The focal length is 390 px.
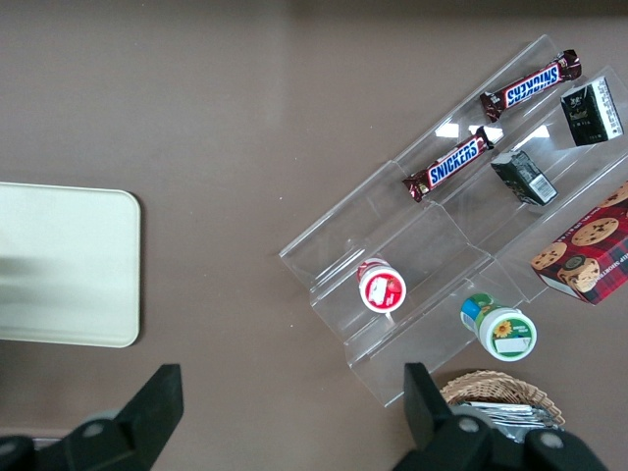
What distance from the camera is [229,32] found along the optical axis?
0.58 metres

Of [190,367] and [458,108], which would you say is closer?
[458,108]

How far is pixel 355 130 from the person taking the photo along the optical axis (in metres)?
0.59

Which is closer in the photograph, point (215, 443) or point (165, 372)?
point (165, 372)

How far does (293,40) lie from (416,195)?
0.29 metres

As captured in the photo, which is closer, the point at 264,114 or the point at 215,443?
the point at 264,114

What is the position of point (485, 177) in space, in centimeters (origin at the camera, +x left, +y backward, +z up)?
(-24.7, -58.4, 8.3)

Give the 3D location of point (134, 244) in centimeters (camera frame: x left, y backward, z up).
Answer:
(29.5, -62.2, -1.9)

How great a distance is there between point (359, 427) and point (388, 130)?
484mm

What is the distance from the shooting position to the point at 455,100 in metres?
0.58

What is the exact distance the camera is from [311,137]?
1.948 ft

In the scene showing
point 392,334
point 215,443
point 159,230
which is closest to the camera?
point 392,334

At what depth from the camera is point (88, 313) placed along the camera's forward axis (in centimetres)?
64.0

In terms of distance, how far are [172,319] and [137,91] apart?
36.1cm

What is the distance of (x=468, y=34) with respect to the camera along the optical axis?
57.0cm

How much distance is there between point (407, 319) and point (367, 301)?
159 millimetres

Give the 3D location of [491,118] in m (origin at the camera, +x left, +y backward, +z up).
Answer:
(-0.244, -0.558, 0.163)

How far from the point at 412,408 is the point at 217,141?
1.786 ft

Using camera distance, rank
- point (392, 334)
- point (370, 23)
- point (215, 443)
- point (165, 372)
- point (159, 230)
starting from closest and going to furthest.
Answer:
point (165, 372), point (392, 334), point (370, 23), point (159, 230), point (215, 443)

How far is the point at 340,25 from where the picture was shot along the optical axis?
0.57m

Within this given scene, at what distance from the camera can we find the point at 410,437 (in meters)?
0.65

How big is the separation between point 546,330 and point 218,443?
567 millimetres

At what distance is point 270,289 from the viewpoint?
2.046ft
